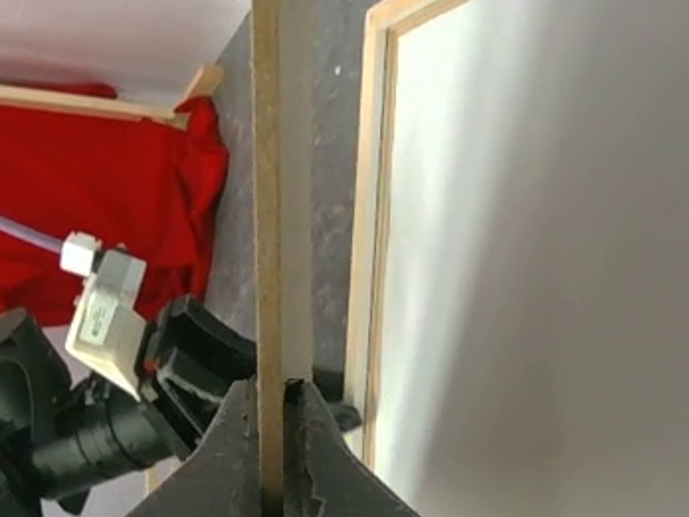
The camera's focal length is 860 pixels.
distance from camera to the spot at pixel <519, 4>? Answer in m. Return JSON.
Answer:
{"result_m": 0.424}
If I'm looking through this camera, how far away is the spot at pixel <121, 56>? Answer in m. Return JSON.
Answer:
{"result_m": 0.930}
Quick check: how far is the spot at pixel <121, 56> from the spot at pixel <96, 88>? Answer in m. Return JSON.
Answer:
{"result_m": 0.083}
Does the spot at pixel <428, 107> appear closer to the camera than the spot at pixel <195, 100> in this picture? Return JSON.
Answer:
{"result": true}
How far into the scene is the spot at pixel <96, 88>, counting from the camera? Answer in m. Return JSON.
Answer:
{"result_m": 0.995}
